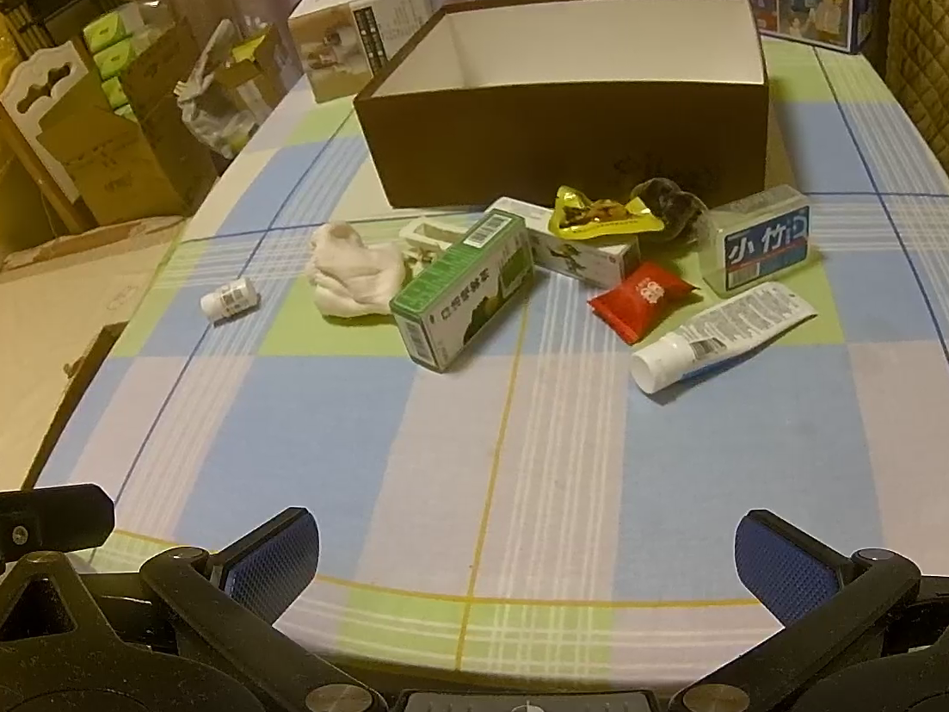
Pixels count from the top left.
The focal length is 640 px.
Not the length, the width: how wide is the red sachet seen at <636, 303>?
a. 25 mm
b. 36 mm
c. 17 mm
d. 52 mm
b
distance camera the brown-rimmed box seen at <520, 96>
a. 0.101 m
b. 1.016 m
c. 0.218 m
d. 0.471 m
d
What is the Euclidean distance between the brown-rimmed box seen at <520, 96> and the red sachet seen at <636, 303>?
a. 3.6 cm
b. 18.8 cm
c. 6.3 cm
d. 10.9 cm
b
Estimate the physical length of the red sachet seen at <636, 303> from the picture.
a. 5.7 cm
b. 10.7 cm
a
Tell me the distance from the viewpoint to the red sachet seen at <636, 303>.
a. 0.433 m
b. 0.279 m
a
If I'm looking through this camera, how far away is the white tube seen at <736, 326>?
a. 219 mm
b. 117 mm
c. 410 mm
c
